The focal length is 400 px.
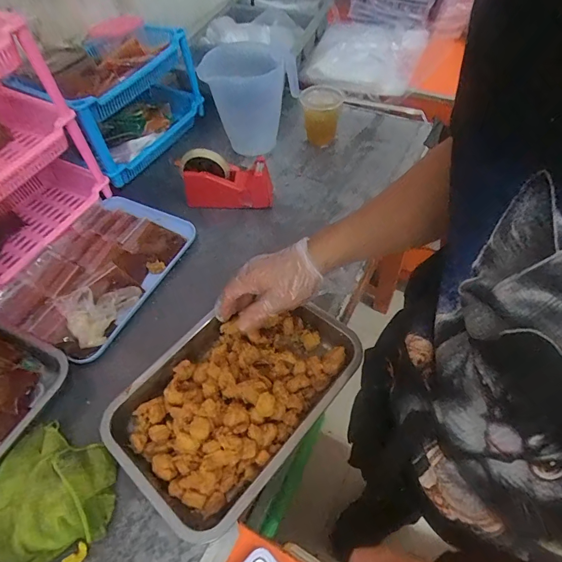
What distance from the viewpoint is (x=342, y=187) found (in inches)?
31.32

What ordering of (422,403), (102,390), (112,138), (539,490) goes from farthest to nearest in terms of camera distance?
(112,138) > (102,390) > (422,403) > (539,490)

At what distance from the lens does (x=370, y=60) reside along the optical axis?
1012mm

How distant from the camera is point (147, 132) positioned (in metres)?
0.810

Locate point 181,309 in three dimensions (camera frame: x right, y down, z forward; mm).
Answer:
(-164, 46, 652)

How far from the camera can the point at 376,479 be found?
1321 mm

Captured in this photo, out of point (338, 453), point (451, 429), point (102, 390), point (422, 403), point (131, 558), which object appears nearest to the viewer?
point (451, 429)

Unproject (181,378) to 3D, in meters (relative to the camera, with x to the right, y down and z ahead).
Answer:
(-0.136, 0.134, 0.541)

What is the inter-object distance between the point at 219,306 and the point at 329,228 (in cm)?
18.3

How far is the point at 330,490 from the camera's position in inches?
50.02

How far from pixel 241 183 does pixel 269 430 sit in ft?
1.432

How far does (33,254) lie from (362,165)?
0.646 m

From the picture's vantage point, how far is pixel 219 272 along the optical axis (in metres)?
0.687

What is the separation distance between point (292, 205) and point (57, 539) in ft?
1.961

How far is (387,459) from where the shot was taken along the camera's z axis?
1328mm

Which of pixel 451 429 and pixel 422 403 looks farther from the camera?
pixel 422 403

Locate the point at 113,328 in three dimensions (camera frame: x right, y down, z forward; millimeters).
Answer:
(-254, 73, 602)

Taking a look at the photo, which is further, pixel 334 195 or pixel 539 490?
pixel 334 195

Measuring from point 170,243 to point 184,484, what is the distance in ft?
1.328

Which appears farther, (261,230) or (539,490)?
(261,230)

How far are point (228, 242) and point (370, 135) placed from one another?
434mm

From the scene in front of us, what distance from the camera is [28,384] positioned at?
559 mm

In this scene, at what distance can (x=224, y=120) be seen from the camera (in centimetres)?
77.5
